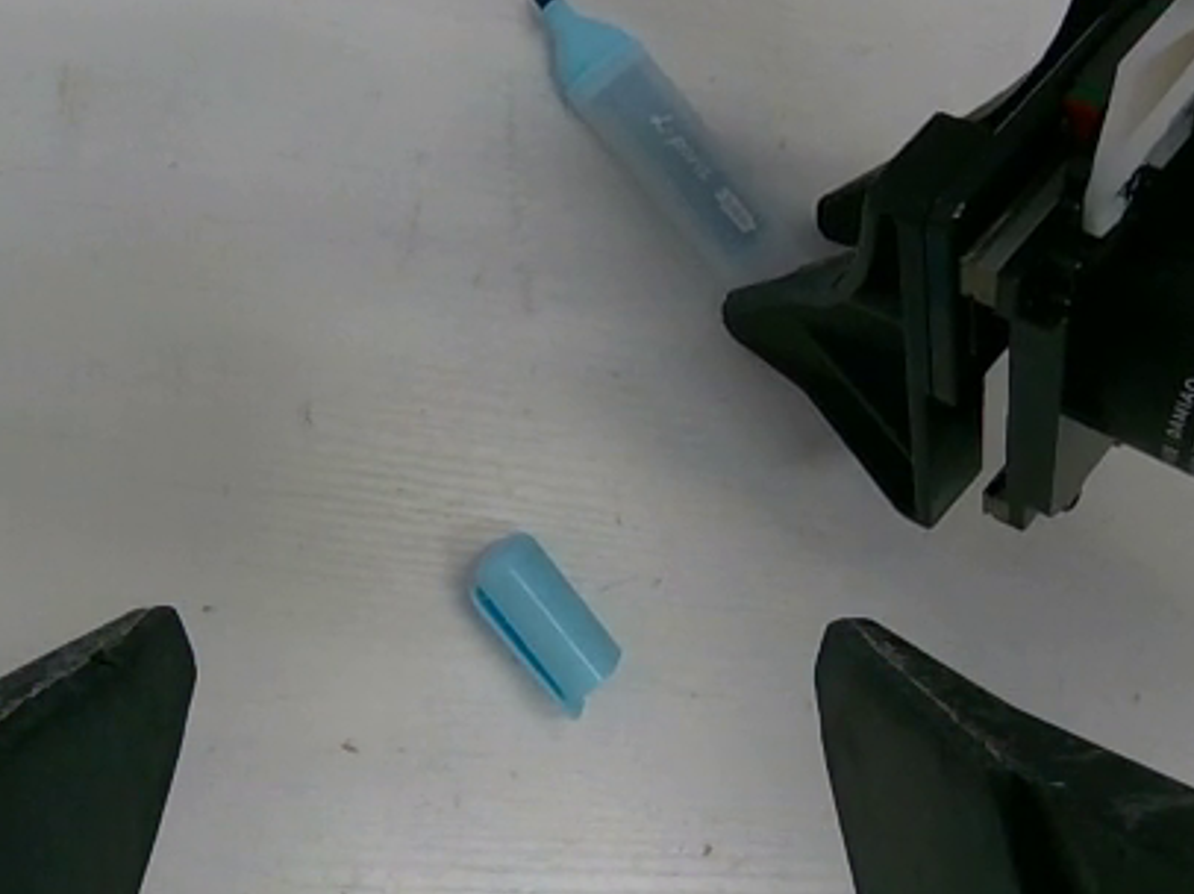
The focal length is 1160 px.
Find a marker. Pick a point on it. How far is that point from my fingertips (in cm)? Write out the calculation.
Where the fingertips would meet: pixel (498, 640), depth ≈ 14.9 cm
Marker: pixel (610, 80), depth ≈ 29.3 cm
Ahead = object depth − fingertip depth = 29.3 − 14.9 = 14.4 cm
Right of the fingertips ≈ 2.3 cm
Down from the fingertips ≈ -12.6 cm
Distance = √(ahead² + right² + down²) = √(14.4² + 2.3² + (-12.6)²) = 19.3 cm
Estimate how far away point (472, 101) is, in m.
0.297
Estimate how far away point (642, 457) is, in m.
0.299
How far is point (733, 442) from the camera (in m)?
0.304
